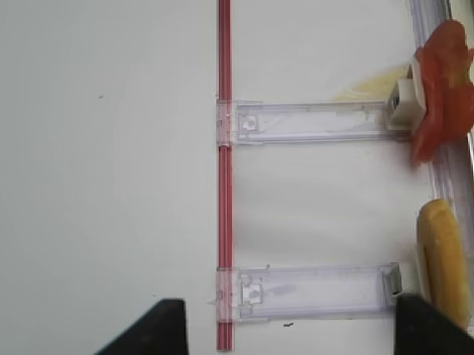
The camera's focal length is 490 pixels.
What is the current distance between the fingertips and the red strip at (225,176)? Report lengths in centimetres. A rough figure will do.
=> 27
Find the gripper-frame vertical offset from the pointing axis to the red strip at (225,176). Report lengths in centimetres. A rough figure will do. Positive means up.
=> -4
